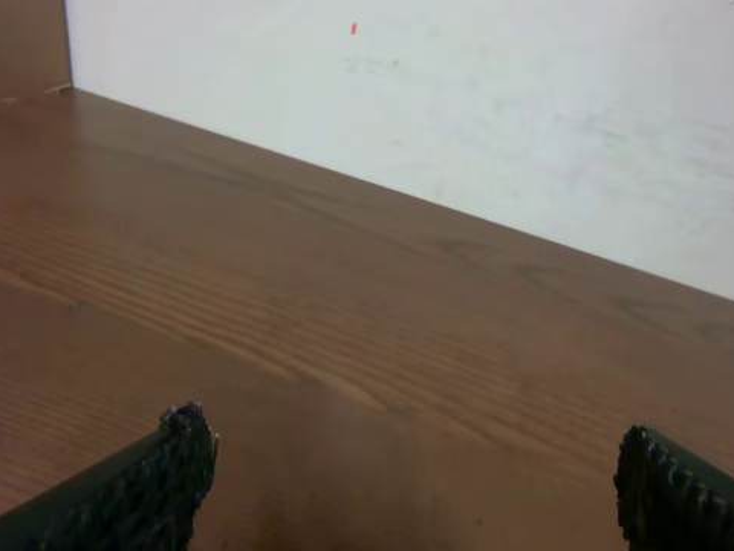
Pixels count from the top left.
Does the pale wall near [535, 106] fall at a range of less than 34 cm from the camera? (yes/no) no
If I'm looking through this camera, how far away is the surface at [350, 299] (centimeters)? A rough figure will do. roughly 41 cm
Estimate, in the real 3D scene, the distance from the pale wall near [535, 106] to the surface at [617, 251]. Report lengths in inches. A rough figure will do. roughly 8 in
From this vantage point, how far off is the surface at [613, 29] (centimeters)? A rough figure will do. roughly 48 cm
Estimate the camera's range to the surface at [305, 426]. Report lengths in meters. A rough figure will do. roughly 0.30 m
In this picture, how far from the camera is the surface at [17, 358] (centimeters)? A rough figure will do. roughly 30 cm
